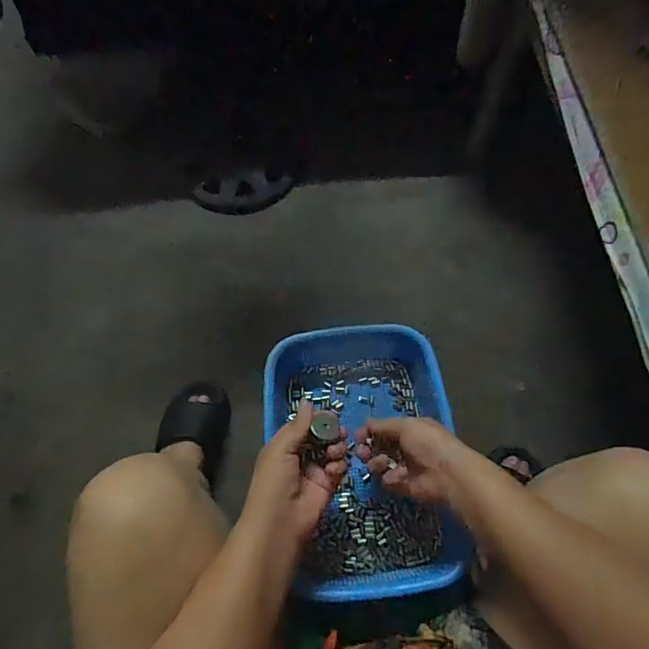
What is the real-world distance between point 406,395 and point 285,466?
23.6 centimetres

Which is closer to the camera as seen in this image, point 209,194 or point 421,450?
point 421,450

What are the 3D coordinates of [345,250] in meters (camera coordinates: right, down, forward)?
(0.048, -0.174, 1.068)

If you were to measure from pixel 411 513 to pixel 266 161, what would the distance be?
0.844 m

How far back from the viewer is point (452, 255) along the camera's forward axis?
100.8cm

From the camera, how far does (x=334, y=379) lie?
2.005 feet

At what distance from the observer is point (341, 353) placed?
0.619 m

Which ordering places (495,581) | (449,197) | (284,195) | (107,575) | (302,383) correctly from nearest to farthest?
(107,575) → (495,581) → (302,383) → (449,197) → (284,195)

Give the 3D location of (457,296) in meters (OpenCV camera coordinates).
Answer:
(0.290, -0.062, 0.999)

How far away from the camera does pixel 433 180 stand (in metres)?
1.012

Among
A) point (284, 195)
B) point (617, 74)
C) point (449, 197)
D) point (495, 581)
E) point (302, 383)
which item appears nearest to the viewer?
point (495, 581)

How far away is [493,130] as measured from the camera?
928 millimetres

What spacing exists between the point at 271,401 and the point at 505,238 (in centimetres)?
65.5

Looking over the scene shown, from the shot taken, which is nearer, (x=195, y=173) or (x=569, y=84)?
(x=569, y=84)

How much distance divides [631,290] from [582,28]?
1.807 ft

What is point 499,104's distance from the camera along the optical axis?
0.913 m

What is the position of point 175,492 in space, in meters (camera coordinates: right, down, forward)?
(-0.130, 0.148, 0.401)

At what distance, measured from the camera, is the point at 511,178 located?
0.929 meters

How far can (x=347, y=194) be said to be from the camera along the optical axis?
1.061 meters

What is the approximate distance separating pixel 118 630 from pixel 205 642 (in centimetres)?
7.1

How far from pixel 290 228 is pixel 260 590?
843 millimetres

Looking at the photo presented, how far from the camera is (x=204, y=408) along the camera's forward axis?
837 mm
